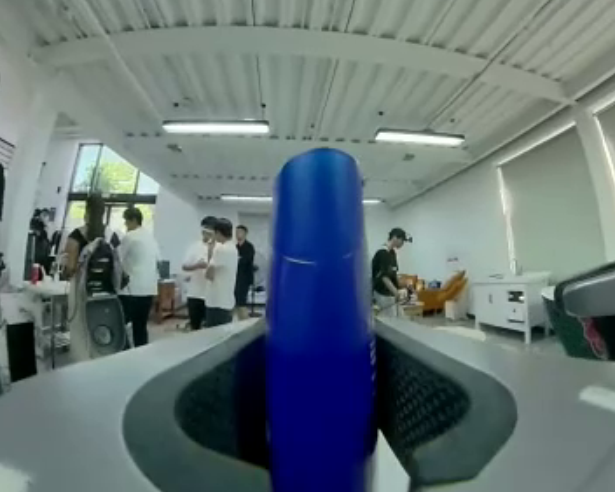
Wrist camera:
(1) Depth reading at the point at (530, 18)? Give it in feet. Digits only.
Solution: 3.6
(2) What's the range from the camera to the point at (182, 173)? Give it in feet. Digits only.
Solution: 15.9
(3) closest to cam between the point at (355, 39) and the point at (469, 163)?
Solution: point at (355, 39)
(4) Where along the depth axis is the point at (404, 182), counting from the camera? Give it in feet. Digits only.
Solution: 16.6
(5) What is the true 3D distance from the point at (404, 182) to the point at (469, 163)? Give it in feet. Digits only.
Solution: 4.7
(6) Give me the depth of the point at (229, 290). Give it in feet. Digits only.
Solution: 8.0
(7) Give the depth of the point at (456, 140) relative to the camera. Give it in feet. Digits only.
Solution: 8.9
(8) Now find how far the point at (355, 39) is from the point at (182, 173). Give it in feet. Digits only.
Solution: 14.2
